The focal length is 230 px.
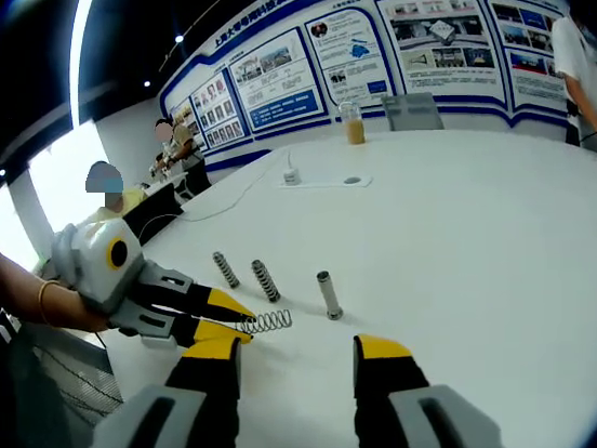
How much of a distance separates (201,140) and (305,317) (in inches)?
160.08

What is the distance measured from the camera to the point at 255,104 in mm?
2568

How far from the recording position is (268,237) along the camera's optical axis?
15.87 inches

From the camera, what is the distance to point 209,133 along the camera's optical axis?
3363mm

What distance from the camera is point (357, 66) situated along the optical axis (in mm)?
1698

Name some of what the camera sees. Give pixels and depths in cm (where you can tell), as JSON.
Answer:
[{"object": "bare pin", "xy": [327, 295], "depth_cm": 20.0}, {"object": "held spring", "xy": [269, 321]}]

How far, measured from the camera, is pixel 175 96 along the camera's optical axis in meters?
3.257

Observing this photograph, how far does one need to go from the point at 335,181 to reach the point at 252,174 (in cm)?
44.1

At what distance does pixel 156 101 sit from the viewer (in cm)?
363.0

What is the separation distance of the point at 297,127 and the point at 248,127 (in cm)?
81.1

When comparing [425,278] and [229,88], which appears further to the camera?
[229,88]

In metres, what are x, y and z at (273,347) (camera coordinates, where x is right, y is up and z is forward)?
(-0.026, -0.124, 0.204)

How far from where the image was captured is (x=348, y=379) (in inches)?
6.06

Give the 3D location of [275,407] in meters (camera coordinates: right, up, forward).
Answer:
(-0.020, -0.154, 0.146)

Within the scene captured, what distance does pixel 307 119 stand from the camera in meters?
2.348

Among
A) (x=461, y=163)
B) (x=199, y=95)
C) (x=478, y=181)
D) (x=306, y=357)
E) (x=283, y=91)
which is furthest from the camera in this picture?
(x=199, y=95)

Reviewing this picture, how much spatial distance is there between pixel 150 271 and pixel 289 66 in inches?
100.05

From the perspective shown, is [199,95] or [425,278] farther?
[199,95]
